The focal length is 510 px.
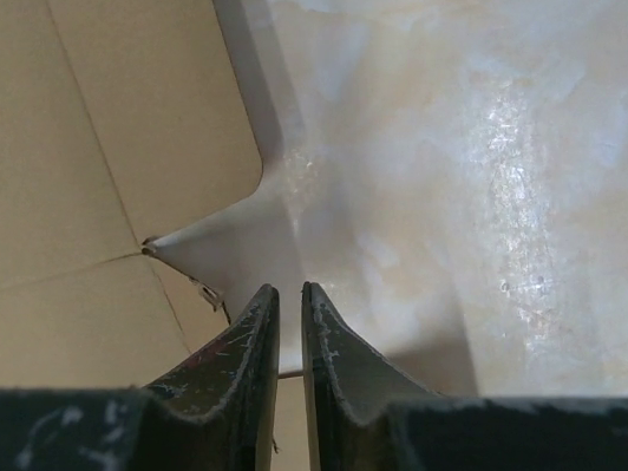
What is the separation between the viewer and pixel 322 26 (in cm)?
15.1

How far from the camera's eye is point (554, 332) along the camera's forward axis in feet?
0.562

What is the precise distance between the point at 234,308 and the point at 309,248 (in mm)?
37

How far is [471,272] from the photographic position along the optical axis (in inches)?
6.64

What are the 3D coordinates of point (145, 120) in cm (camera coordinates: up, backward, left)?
(3.8, -16.8, 5.6)

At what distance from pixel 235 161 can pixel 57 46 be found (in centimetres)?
7.0

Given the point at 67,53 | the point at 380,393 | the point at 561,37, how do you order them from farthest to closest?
the point at 67,53 → the point at 561,37 → the point at 380,393

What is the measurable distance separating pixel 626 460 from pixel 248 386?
0.058 m

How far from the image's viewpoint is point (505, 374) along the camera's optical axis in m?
0.179

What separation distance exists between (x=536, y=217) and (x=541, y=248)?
10 mm

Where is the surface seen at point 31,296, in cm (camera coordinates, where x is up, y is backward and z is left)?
(-2.4, -19.6, 11.0)

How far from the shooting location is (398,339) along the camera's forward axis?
18.0 cm

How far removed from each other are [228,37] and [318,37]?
0.028m

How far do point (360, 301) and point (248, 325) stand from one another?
0.248 ft

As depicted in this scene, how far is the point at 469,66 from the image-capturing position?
0.149 metres

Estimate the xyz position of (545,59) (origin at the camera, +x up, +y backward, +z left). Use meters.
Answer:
(0.051, -0.146, -0.067)

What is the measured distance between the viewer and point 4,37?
16.5 cm

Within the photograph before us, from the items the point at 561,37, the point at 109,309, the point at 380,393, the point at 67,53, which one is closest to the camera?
the point at 380,393

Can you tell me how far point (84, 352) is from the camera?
201 millimetres

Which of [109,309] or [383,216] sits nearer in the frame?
[383,216]

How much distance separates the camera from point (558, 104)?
0.149 meters

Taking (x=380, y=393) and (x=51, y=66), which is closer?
(x=380, y=393)
